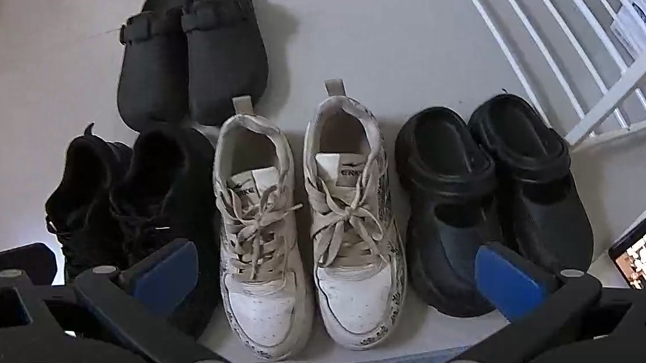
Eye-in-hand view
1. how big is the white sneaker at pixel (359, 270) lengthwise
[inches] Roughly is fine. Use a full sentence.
The estimate for the length of the white sneaker at pixel (359, 270) is 12 inches.
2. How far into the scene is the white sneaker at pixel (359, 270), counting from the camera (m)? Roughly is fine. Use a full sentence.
Relative to the camera, the white sneaker at pixel (359, 270) sits at a depth of 0.45 metres.
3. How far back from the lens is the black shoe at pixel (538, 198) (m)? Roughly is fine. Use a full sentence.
The distance between the lens and the black shoe at pixel (538, 198) is 0.46 metres.
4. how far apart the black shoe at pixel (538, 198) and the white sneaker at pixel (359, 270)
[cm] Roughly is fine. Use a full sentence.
The real-world distance between the black shoe at pixel (538, 198) and the white sneaker at pixel (359, 270) is approximately 22 centimetres.
